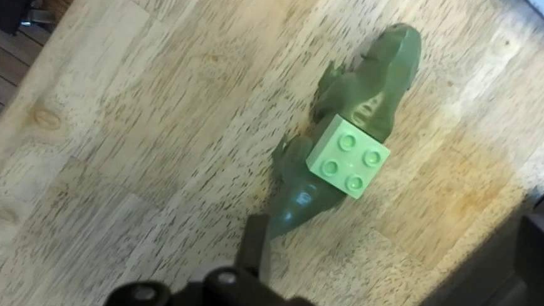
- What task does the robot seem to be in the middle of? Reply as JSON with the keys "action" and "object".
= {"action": "reach to pick up or move", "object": "green toy reptile with a light green block on its back"}
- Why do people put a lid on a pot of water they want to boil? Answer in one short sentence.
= The lid traps heat, so the water boils sooner.
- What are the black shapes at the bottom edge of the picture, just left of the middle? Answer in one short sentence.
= They look like part of the gripper that the camera is mounted on.
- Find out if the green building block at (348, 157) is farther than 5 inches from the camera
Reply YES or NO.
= YES.
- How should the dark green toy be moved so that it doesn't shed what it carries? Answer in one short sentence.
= Grip it gently by the sides of its body and keep it level while moving it slowly.
